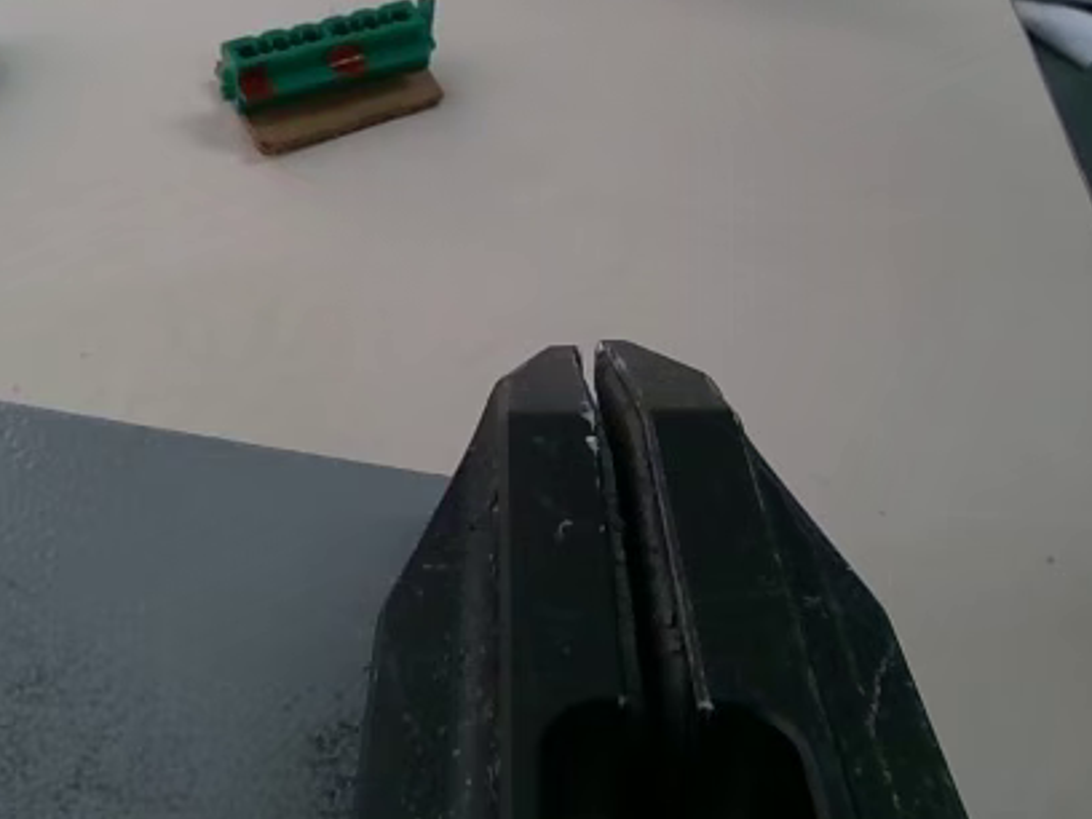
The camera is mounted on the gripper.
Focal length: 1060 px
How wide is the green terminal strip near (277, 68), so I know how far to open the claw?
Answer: 1.2 centimeters
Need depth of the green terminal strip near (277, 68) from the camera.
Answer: 19.2 centimeters
